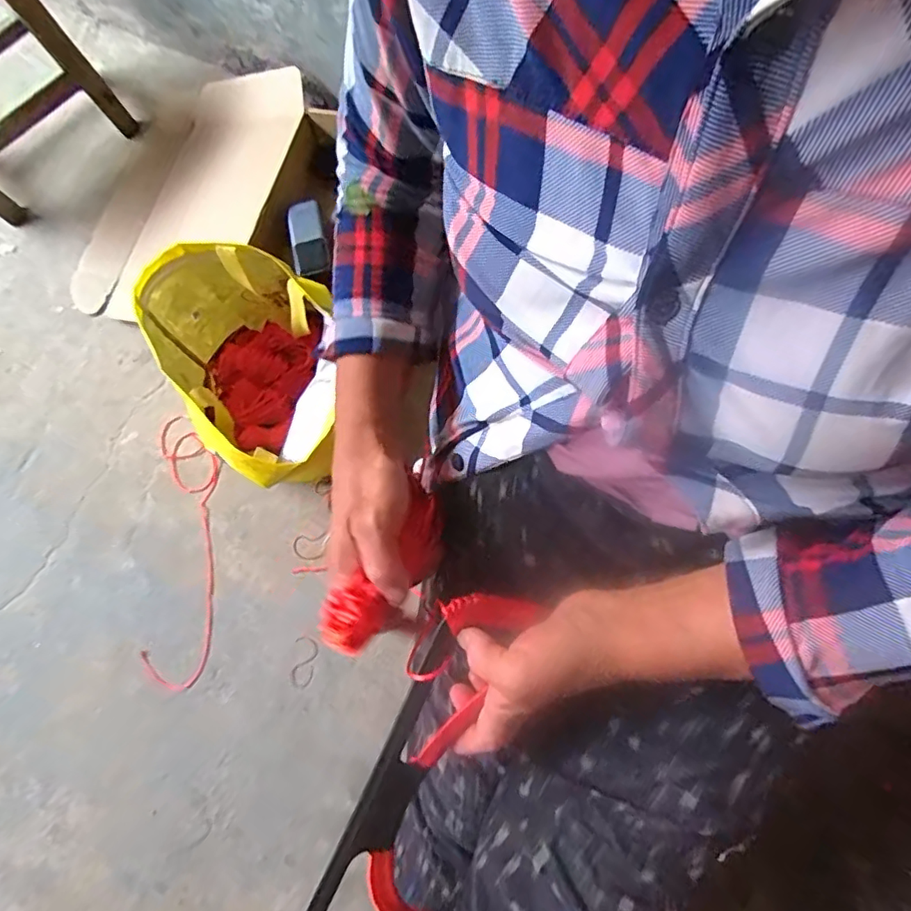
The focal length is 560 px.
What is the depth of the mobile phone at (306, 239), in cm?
85.4
